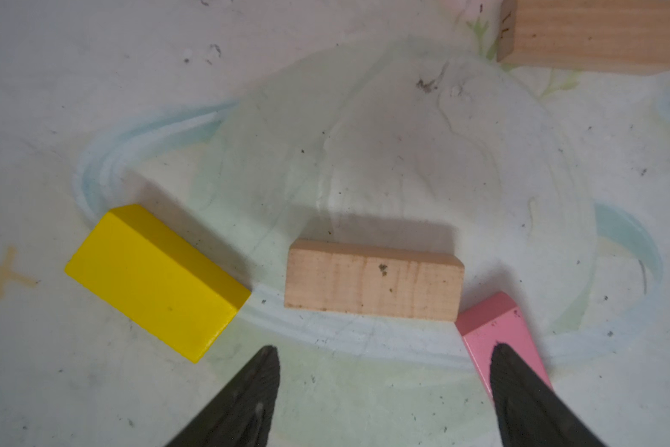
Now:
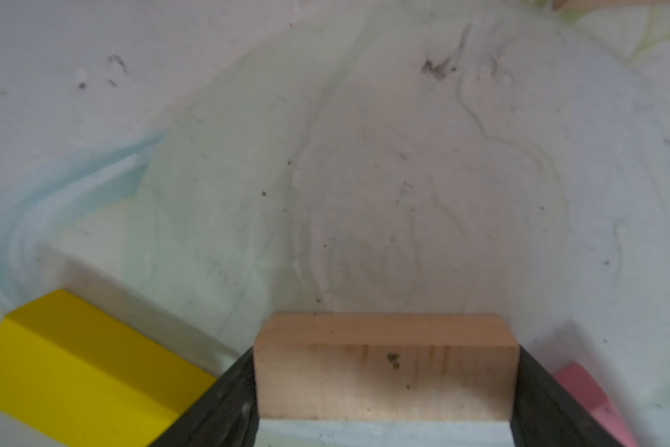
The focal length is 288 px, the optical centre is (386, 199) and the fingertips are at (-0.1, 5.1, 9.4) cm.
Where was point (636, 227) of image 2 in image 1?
[541, 203]
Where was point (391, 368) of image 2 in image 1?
[381, 275]
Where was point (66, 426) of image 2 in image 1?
[134, 302]
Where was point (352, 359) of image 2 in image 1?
[355, 265]
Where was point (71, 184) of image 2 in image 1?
[163, 127]
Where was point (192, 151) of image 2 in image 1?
[257, 115]
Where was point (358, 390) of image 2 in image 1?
[356, 290]
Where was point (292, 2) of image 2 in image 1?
[340, 31]
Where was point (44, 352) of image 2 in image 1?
[132, 240]
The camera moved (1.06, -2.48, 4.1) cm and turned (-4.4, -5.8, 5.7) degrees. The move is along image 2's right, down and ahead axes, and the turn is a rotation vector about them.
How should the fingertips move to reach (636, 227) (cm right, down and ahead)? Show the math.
Same point in image 1: (541, 203)
Lens distortion: small
With the camera's turn undone = (541, 203) rotated by (4.4, 5.8, -5.7) degrees = (580, 162)
Parallax in y = 162 - 227 = -65 px
Pixels from centre = 162 - 199 = -37 px
Depth = (focal length * move down - pixels from centre * move ahead) / parallax = (288 * (-2.48) - (-37) * 4.1) / (-65) = (-714.24 - (-151.7)) / (-65) = -562.54 / (-65) = 8.7 cm
Right of the camera = (x - centre x) * depth / focal length = (636 - 386) * 8.7 / 288 = 7.6 cm
Down from the camera = (y - centre y) * depth / focal length = (227 - 199) * 8.7 / 288 = 0.8 cm
From the fingertips = (right, down, depth) - fingertips = (7.6, 0.8, 8.7) - (-0.1, 5.1, 9.4) = (7.7, -4.3, -0.7) cm
If I closed now, would that point be between the fingertips? no
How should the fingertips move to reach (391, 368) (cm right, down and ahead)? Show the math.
Same point in image 1: (381, 275)
Lens distortion: small
With the camera's turn undone = (381, 275) rotated by (4.4, 5.8, -5.7) degrees = (416, 251)
Parallax in y = 251 - 368 = -117 px
Pixels from centre = 251 - 199 = 52 px
Depth = (focal length * move down - pixels from centre * move ahead) / parallax = (288 * (-2.48) - 52 * 4.1) / (-117) = (-714.24 - 213.2) / (-117) = -927.44 / (-117) = 7.9 cm
Right of the camera: about 0.1 cm
Down from the camera: about 4.3 cm
From the fingertips = (right, down, depth) - fingertips = (0.1, 4.3, 7.9) - (-0.1, 5.1, 9.4) = (0.2, -0.8, -1.5) cm
If I closed now, would that point be between the fingertips? maybe
